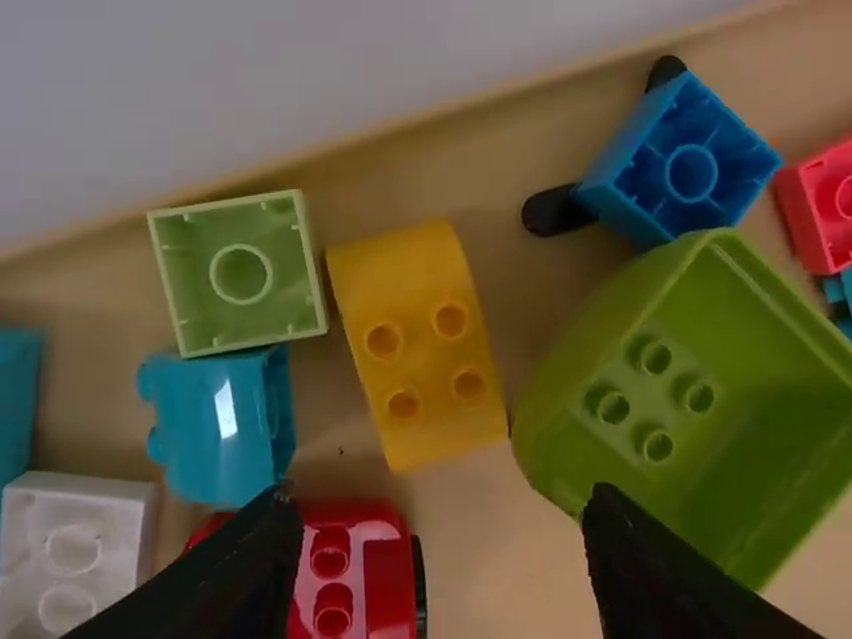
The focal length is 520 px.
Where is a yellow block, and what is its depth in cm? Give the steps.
Position in the image: (424, 345)
Endpoints: (387, 232), (453, 457)
Apparent size = sqrt((453 - 387)^2 + (457 - 232)^2) = 234 px
Physical size ≈ 5.9 cm
Depth = focal length * physical size / apparent size = 520 * 5.9 / 234 = 13.1 cm
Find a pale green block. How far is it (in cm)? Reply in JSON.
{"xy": [240, 272], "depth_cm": 11.9}
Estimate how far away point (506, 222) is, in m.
0.14
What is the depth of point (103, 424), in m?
0.14
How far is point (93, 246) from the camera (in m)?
0.13
